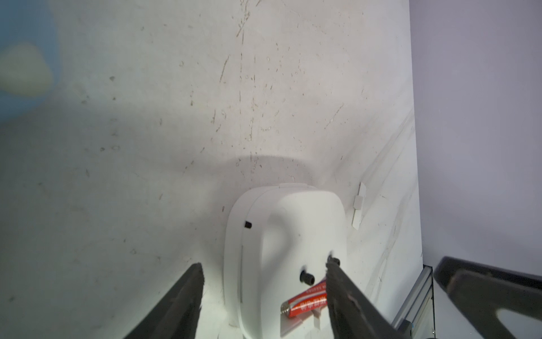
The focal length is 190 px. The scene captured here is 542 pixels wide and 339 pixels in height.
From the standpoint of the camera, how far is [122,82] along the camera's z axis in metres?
0.095

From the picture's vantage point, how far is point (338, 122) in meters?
0.224

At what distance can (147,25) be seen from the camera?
10.2 cm

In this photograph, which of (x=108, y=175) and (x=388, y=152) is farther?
(x=388, y=152)

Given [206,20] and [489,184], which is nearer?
[206,20]

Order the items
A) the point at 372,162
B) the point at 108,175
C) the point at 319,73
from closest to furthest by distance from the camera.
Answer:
1. the point at 108,175
2. the point at 319,73
3. the point at 372,162

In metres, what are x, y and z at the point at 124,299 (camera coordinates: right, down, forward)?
(-0.070, 0.061, 0.093)

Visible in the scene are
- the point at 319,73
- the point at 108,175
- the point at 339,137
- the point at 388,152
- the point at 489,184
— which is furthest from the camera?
the point at 489,184

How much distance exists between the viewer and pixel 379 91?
0.311 meters

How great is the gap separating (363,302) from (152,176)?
110mm

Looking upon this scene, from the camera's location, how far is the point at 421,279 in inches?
17.50

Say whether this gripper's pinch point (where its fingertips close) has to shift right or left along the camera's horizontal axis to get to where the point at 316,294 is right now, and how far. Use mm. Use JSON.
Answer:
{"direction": "right", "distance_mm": 33}

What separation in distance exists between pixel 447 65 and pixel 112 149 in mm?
648

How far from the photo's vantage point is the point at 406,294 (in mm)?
367

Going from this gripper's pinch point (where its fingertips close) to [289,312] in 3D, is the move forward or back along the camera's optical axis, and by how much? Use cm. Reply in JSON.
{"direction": "forward", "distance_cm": 1.9}

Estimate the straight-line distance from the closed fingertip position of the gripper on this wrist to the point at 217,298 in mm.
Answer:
52

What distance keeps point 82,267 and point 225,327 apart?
0.090 m

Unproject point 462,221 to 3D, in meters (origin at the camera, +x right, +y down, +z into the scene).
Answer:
(0.457, 0.120, 0.443)

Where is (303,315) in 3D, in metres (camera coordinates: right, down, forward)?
(0.024, 0.089, 0.121)

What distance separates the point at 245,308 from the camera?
10.6 centimetres

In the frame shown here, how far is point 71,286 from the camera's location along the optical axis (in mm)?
81

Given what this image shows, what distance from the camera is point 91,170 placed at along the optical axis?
86mm

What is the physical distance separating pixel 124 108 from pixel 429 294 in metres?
0.695

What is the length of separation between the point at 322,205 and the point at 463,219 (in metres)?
0.527

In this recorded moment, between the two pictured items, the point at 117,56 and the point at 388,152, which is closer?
the point at 117,56

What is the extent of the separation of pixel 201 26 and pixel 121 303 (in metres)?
0.152

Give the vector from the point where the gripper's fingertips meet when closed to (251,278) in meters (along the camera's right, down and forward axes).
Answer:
(-0.008, 0.006, 0.007)
